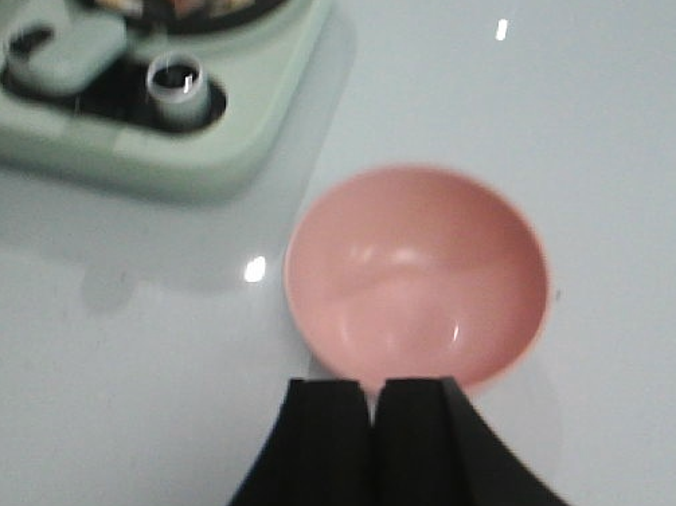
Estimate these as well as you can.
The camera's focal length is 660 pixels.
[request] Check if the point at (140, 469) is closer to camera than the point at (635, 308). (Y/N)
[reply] Y.
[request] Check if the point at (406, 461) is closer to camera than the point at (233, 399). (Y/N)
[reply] Y.
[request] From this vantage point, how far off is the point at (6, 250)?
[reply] Around 16 inches.
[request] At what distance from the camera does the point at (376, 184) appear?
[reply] Around 15 inches.
